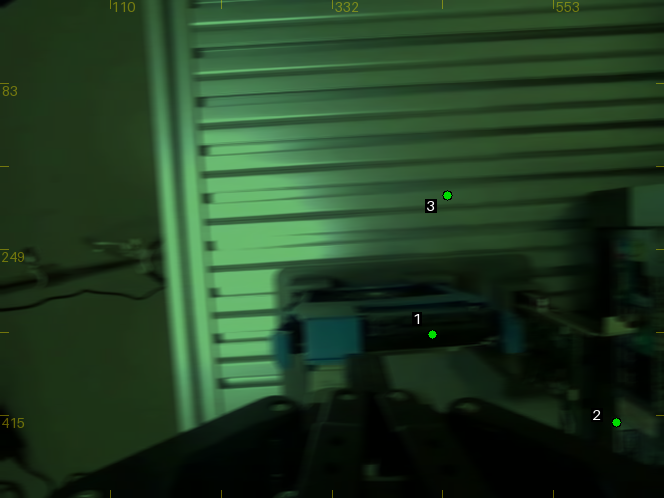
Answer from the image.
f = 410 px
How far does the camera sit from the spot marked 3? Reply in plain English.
The spot marked 3 has a depth from the camera of 13.6 in.
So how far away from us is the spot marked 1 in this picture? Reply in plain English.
Relative to the camera, the spot marked 1 sits at a depth of 7.6 in.
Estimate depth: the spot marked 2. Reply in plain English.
The spot marked 2 is at a depth of 13.3 in.
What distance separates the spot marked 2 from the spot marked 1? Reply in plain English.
The spot marked 1 lies at a distance from the spot marked 2 of about 10.2 in.
